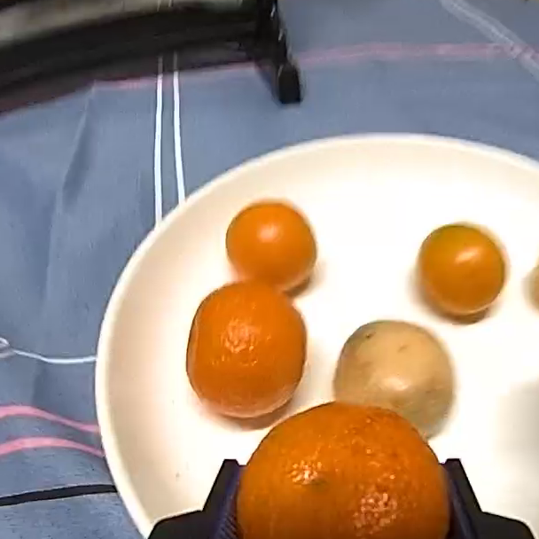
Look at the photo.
<question>Does moving the black stand @ (134, 36) to the image centre require increasing its x-coordinate?</question>
<answer>yes</answer>
<question>Would the orange tomato @ (459, 260) survive a crop that discards the left half of the image?</question>
<answer>yes</answer>
